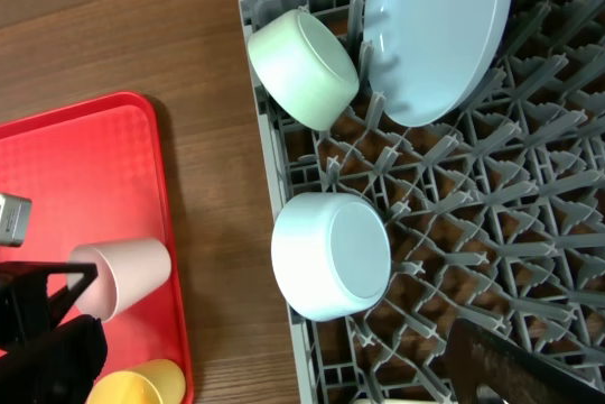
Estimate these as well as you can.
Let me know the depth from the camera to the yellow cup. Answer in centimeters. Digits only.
37.6
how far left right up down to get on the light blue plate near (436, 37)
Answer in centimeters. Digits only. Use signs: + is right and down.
[14.1, -7.0]
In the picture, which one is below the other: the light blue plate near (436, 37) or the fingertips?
the fingertips
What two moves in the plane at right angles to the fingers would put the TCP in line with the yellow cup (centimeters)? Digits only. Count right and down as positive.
[-14.7, 26.2]
